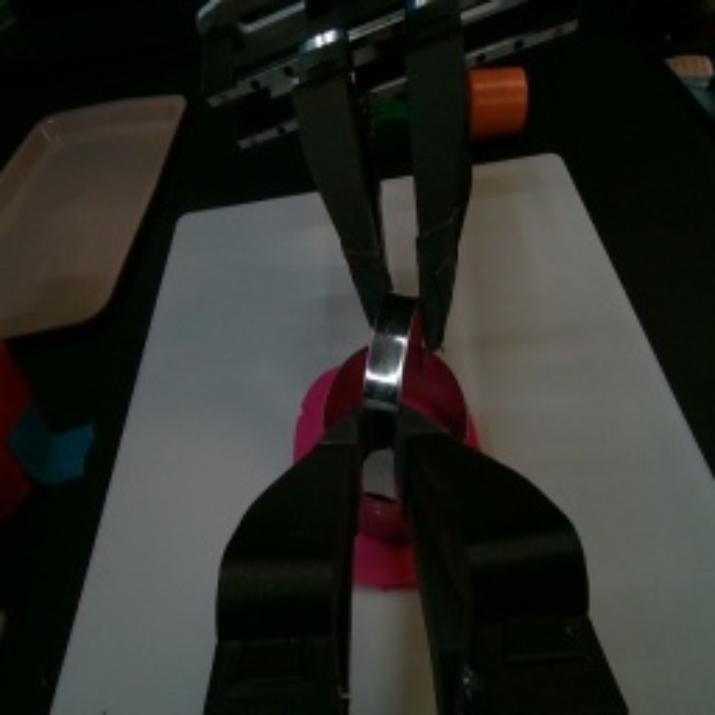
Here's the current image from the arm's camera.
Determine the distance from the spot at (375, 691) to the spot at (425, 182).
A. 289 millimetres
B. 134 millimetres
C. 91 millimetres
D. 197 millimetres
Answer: B.
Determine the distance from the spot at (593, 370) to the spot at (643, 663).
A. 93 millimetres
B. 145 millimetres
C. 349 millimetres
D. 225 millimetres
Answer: A.
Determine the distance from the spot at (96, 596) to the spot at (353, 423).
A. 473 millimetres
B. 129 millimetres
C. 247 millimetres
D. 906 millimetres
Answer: B.
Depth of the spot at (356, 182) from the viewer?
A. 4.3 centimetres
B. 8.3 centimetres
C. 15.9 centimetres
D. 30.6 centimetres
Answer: C.
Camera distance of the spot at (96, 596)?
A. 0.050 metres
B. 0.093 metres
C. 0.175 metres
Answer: C.
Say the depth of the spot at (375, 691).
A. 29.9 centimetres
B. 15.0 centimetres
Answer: B.
